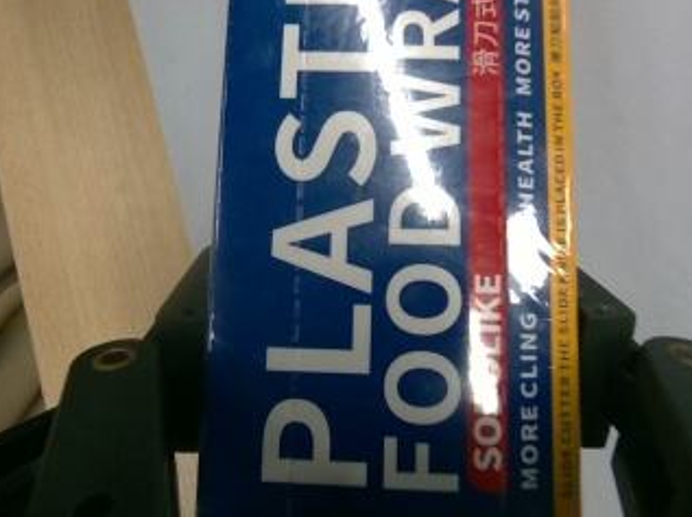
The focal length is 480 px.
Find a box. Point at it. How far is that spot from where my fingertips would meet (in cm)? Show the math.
Where the fingertips would meet: pixel (383, 282), depth ≈ 11.2 cm
Box: pixel (394, 361), depth ≈ 7.0 cm
Forward = object depth - fingertip depth = 7.0 - 11.2 = -4.2 cm
Right of the fingertips ≈ -0.2 cm
Down from the fingertips ≈ 0.9 cm
Total distance = √(forward² + right² + down²) = √((-4.2)² + (-0.2)² + 0.9²) = 4.3 cm
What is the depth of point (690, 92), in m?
0.142
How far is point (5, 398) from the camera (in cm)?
18.7
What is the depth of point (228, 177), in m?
0.075
